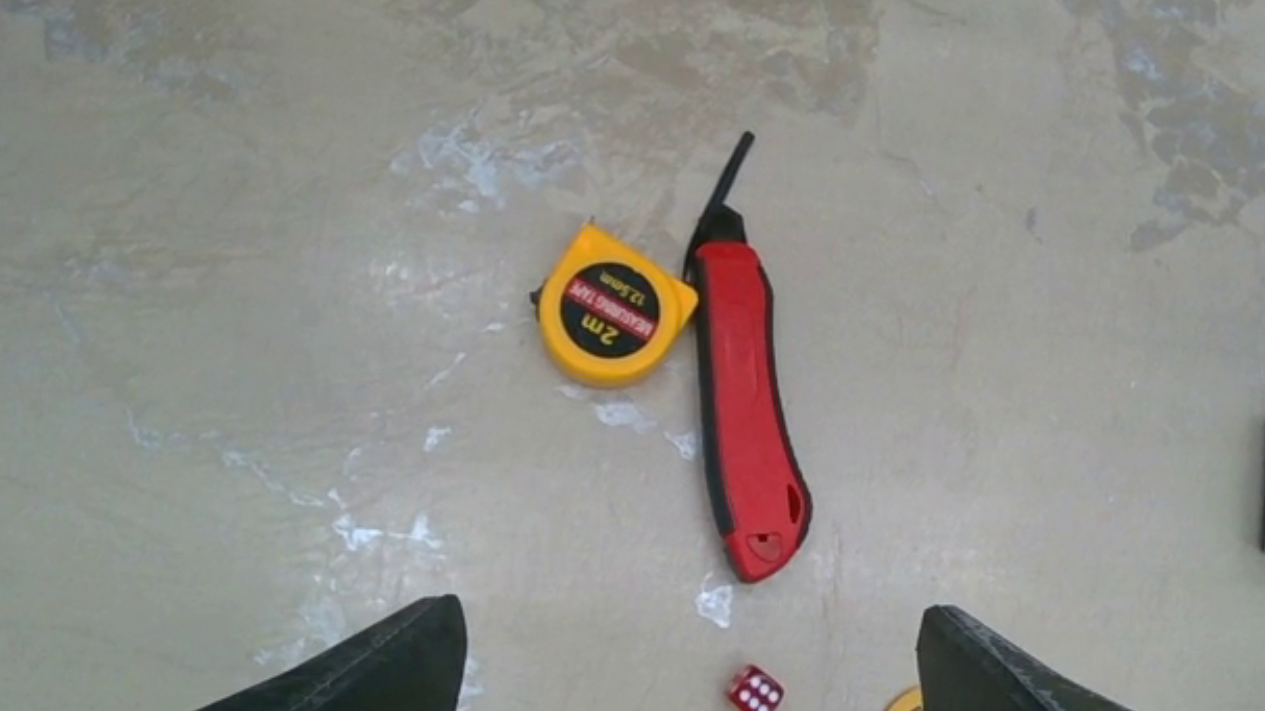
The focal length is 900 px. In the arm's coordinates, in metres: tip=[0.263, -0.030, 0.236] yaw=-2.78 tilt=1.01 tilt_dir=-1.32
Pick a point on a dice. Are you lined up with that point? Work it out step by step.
Dice: at (757, 693)
Spot straight below the gripper: (613, 615)
Gap right in the image: about 0.058 m
Gap up in the image: about -0.030 m
Image right, in the arm's axes = (cos(yaw), sin(yaw)) = (cos(-2.78), sin(-2.78)) = (-0.935, -0.354)
Image up, in the arm's axes = (-sin(yaw), cos(yaw)) = (0.354, -0.935)
Move = gap right * image right + gap up * image up = 0.058 * (-0.935, -0.354) + (-0.030) * (0.354, -0.935) = (-0.065, 0.008) m
New position = tip + move = (0.263, -0.030) + (-0.065, 0.008) = (0.198, -0.022) m
Distance to move = sqrt((-0.065)^2 + 0.008^2) = 0.065 m
Lined up (within 0.02 m)? 0.065 >= 0.02, so no
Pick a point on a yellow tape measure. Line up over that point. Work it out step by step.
Yellow tape measure: at (615, 307)
Spot straight below the gripper: (613, 615)
Gap right in the image: about -0.004 m
Gap up in the image: about 0.122 m
Image right, in the arm's axes = (cos(yaw), sin(yaw)) = (cos(-2.78), sin(-2.78)) = (-0.935, -0.354)
Image up, in the arm's axes = (-sin(yaw), cos(yaw)) = (0.354, -0.935)
Move = gap right * image right + gap up * image up = -0.004 * (-0.935, -0.354) + 0.122 * (0.354, -0.935) = (0.047, -0.113) m
New position = tip + move = (0.263, -0.030) + (0.047, -0.113) = (0.310, -0.143) m
Distance to move = sqrt(0.047^2 + (-0.113)^2) = 0.122 m
Already lined up (within 0.02 m)? 0.122 >= 0.02, so no
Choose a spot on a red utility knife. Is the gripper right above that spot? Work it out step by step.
Red utility knife: at (757, 486)
Spot straight below the gripper: (613, 615)
Gap right in the image: about 0.055 m
Gap up in the image: about 0.052 m
Image right, in the arm's axes = (cos(yaw), sin(yaw)) = (cos(-2.78), sin(-2.78)) = (-0.935, -0.354)
Image up, in the arm's axes = (-sin(yaw), cos(yaw)) = (0.354, -0.935)
Move = gap right * image right + gap up * image up = 0.055 * (-0.935, -0.354) + 0.052 * (0.354, -0.935) = (-0.033, -0.068) m
New position = tip + move = (0.263, -0.030) + (-0.033, -0.068) = (0.230, -0.098) m
Distance to move = sqrt((-0.033)^2 + (-0.068)^2) = 0.076 m
Lined up (within 0.02 m)? 0.076 >= 0.02, so no
